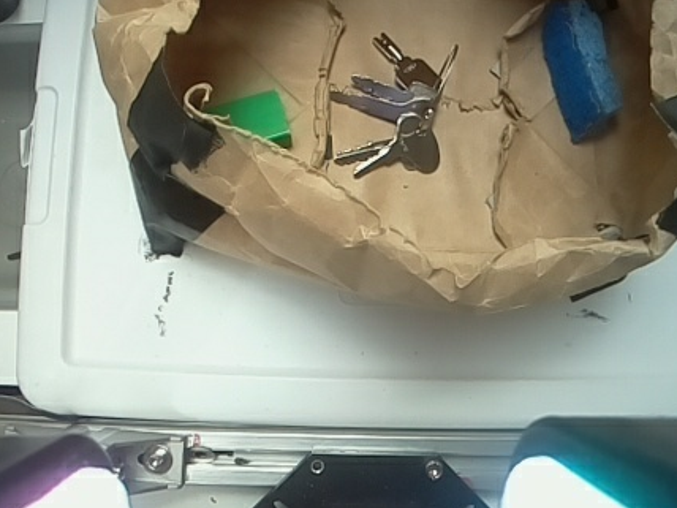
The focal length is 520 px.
Euclidean pixel (283, 307)–pixel (416, 333) (centimeters): 7.5
pixel (283, 307) z-depth (centimeters): 28.9
lens-to-pixel (416, 333) distance (centimeters): 29.0
direct distance pixel (563, 8)–pixel (168, 369) (centimeters): 29.3
distance between pixel (261, 15) and pixel (253, 29) (centimeters): 1.0
pixel (60, 329) camera range (centimeters): 27.9
camera range to pixel (261, 15) (centimeters): 30.9
